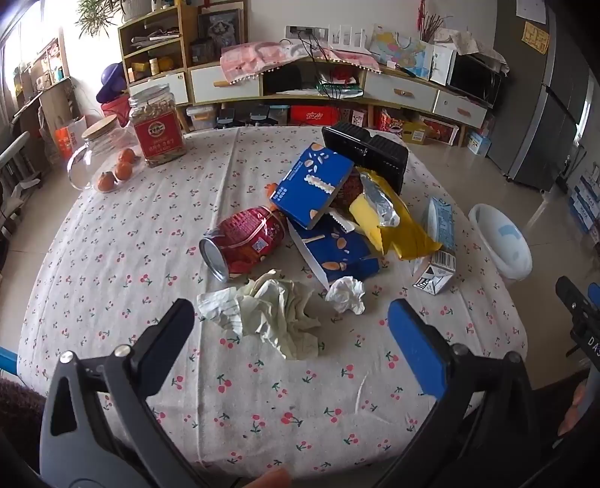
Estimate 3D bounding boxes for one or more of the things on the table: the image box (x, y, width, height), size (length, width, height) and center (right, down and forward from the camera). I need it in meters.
crumpled paper: [197, 270, 124, 90], [0.098, 0.067, 0.051], [-0.033, 0.065, 0.187] m
crumpled paper: [325, 276, 40, 39], [0.041, 0.029, 0.024], [0.045, 0.052, 0.221] m
red can: [199, 206, 86, 76], [0.084, 0.062, 0.048], [-0.061, -0.001, 0.239] m

